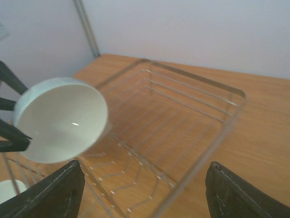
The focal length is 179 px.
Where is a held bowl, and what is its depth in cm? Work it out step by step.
Position in the image: (61, 118)
Edges: (20, 130), (106, 105)
Size in pixels = √((106 - 20)² + (130 - 105)²) = 90 px
True size ≈ 10.6 cm
Depth = focal length × true size / size in pixels = 179 × 10.6 / 90 = 21.1 cm
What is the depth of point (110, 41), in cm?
80.1
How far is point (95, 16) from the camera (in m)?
0.750
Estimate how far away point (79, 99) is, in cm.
22.8
